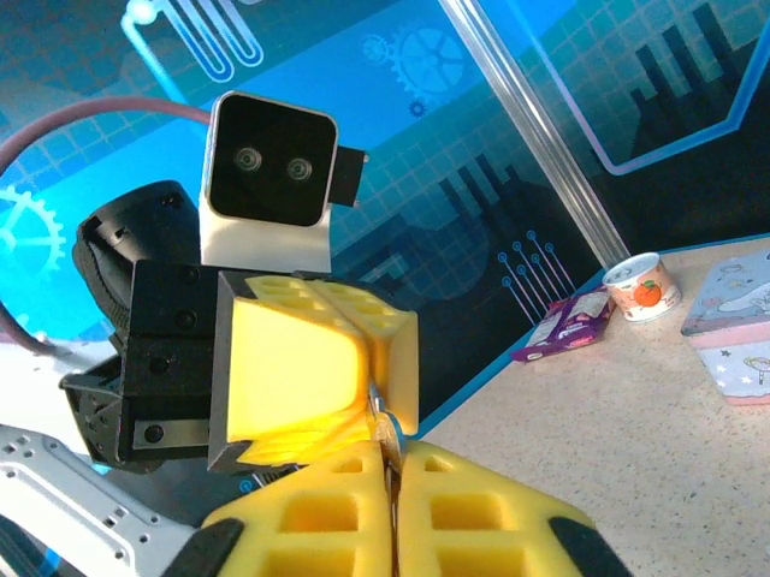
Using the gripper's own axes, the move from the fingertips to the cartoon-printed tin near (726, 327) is 26.1 centimetres to the right, 11.2 centimetres down and 24.6 centimetres forward.
